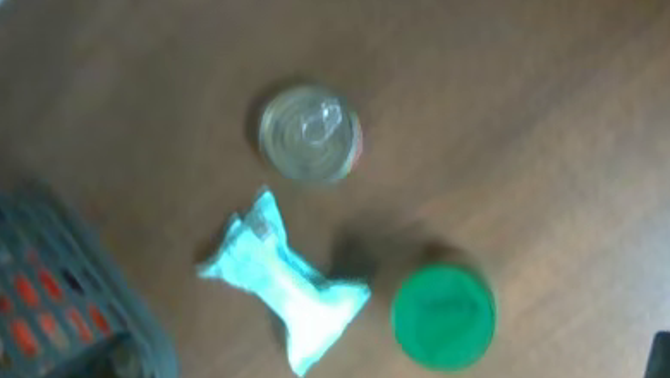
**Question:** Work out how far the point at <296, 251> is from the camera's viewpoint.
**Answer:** 0.467 m

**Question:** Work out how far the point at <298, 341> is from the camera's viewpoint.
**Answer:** 0.427 m

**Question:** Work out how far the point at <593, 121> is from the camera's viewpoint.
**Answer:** 0.397 m

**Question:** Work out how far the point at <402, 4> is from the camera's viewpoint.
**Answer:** 0.440 m

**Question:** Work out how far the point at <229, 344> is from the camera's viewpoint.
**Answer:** 0.485 m

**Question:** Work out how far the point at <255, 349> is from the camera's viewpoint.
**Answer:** 0.478 m

